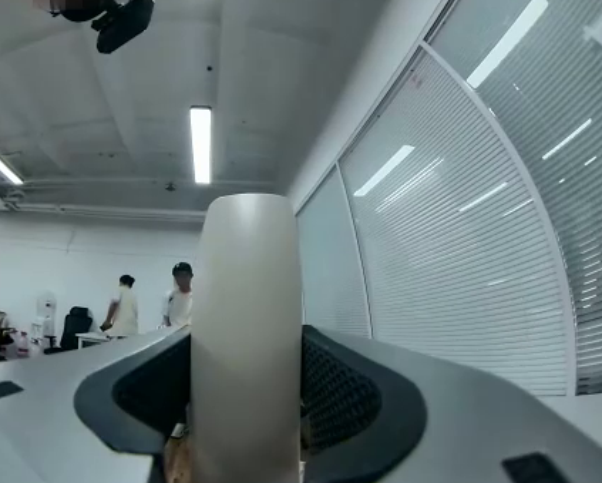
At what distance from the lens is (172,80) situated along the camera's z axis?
1.830 meters

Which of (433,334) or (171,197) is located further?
(171,197)

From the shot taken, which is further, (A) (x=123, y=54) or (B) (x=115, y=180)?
(B) (x=115, y=180)

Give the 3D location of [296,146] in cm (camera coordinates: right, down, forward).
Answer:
(-2.2, -122.0, 263.5)

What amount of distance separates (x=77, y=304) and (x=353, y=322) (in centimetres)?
395.2

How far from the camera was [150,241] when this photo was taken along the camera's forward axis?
10.081ft

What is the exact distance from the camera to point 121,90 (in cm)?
167.2

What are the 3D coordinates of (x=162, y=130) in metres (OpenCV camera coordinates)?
(-1.948, -1.632, 2.458)

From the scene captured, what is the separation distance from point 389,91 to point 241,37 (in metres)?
1.585

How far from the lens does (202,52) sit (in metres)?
1.630

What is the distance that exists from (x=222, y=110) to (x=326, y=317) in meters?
2.690

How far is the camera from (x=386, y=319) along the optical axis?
1.308 metres

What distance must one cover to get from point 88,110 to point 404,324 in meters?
4.089

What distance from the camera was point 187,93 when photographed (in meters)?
2.042

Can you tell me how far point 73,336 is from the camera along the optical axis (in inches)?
77.25

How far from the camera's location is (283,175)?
310.2 centimetres

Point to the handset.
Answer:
(245, 338)
